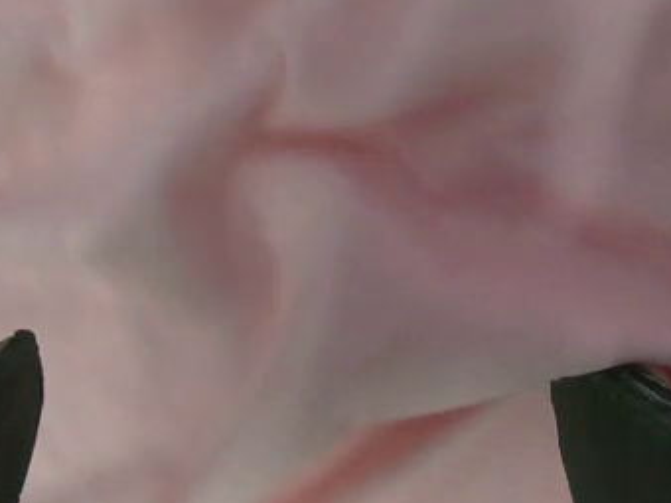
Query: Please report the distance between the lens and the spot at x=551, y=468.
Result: Along the camera's viewing axis, the spot at x=551, y=468 is 16 cm out.
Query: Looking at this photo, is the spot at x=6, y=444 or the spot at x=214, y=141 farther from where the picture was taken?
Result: Seen from the camera, of the spot at x=6, y=444 and the spot at x=214, y=141 the further one is the spot at x=214, y=141.
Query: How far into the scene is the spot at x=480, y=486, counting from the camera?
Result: The photo places the spot at x=480, y=486 at a depth of 17 cm.
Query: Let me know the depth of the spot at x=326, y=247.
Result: The spot at x=326, y=247 is at a depth of 15 cm.
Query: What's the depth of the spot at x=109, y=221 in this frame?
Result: The spot at x=109, y=221 appears at a camera distance of 17 cm.
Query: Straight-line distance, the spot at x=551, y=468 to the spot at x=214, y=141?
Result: The spot at x=214, y=141 lies at a distance from the spot at x=551, y=468 of about 9 cm.
